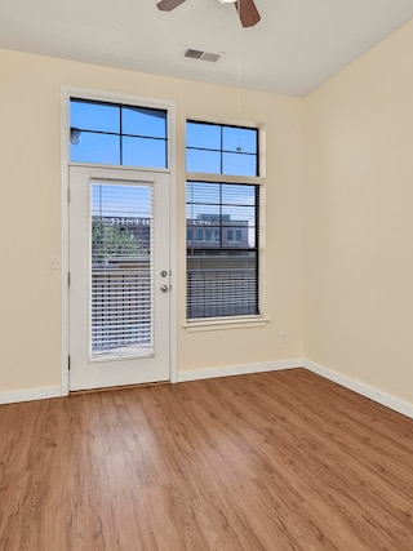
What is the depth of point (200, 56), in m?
3.543
